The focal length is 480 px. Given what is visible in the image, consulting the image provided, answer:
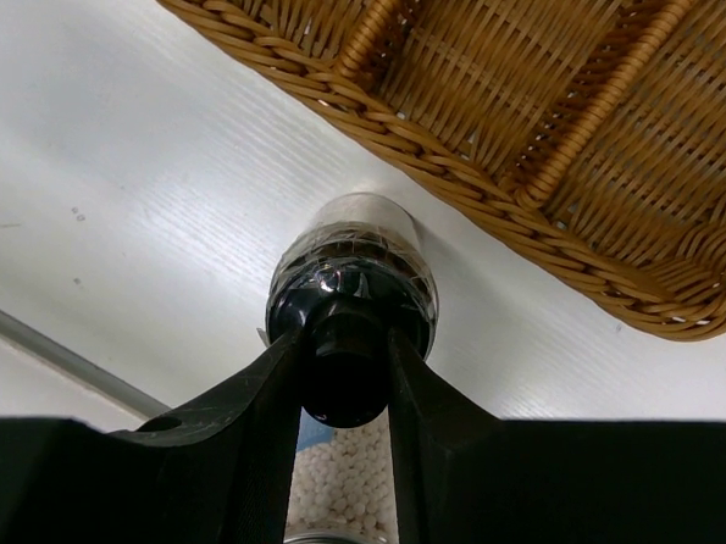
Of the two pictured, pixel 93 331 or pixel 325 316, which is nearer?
pixel 325 316

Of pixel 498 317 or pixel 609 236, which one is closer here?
pixel 609 236

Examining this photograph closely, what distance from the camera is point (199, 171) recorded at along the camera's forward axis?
0.254m

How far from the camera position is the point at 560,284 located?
0.256 meters

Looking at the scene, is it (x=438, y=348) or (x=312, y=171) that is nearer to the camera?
(x=312, y=171)

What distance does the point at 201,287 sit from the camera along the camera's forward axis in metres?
0.274

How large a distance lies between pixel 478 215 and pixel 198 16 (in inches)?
5.07

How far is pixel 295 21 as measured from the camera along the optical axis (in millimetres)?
222

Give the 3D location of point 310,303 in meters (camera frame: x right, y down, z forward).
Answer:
(-0.017, 0.010, 0.153)

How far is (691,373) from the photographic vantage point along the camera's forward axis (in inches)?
10.45

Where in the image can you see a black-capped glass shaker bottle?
(352,260)

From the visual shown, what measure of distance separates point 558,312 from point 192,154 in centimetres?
21.4

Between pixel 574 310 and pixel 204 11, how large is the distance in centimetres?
22.6

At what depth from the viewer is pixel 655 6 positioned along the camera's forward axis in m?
0.174

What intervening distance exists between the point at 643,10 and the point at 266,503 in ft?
0.719

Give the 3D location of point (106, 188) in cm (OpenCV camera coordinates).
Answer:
(-14.0, -4.6, 26.1)

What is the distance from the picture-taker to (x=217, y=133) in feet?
0.812

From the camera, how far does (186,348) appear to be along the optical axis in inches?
11.27
